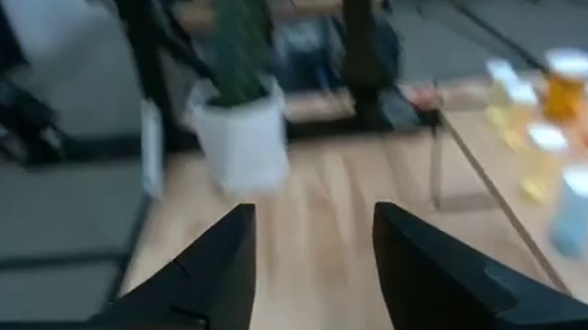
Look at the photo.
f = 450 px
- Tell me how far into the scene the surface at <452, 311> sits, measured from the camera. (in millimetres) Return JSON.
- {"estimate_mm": 74}
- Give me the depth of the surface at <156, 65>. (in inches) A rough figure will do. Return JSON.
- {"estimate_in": 29}
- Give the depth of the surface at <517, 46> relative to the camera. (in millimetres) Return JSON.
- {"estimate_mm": 3325}
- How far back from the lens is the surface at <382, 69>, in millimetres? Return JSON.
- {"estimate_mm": 709}
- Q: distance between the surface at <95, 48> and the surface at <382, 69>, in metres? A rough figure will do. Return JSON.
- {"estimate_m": 4.33}
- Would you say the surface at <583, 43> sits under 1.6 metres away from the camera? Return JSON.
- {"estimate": false}
